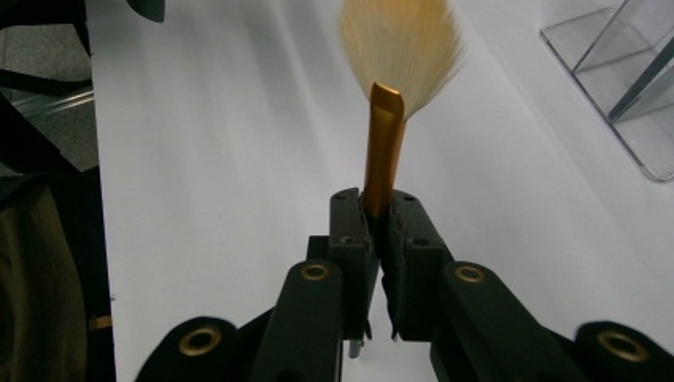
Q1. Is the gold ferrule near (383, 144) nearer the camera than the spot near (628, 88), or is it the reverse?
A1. the gold ferrule

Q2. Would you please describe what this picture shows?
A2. A black two-fingered gripper holds a fan-shaped brush with pale bristles and a gold-coloured ferrule above a white surface, with a clear plastic item at the upper right.

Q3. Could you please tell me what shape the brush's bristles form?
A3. A spread-out fan shape

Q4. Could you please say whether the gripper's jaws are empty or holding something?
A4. The gripper's jaws are closed around a brush.

